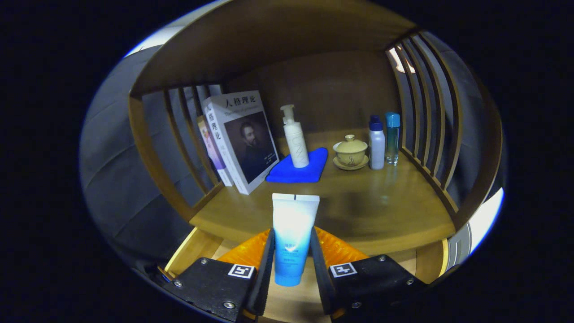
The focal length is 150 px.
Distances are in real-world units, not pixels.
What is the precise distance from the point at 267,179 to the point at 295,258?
27.5cm

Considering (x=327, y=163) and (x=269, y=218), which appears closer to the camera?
(x=269, y=218)

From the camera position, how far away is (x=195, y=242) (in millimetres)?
250

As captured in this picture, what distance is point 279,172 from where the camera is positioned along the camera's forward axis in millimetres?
371

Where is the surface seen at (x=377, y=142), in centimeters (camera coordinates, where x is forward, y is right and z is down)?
(27.5, 18.6, -6.1)

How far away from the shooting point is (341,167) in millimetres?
337

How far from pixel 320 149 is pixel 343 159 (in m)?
0.134

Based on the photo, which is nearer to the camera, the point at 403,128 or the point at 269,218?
the point at 269,218

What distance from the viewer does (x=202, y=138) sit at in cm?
34.1

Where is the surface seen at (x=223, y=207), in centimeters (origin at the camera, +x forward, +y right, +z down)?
(31.4, -16.3, 10.9)

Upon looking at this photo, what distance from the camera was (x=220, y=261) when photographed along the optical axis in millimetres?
65

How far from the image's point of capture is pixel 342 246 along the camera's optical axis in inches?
3.67

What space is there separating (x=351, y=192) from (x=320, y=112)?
27.4 cm

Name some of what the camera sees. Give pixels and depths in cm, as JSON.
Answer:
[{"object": "blue cloth", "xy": [298, 172], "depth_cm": 34.9}, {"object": "open drawer", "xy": [190, 250], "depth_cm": 22.8}, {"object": "white pump bottle", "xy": [295, 139], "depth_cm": 35.0}, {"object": "saucer", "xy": [355, 167], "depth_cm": 31.9}]

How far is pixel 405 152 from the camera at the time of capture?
325mm

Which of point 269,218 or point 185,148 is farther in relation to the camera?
point 185,148

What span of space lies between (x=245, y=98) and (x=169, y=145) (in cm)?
23.0

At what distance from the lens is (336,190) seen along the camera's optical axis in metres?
0.285
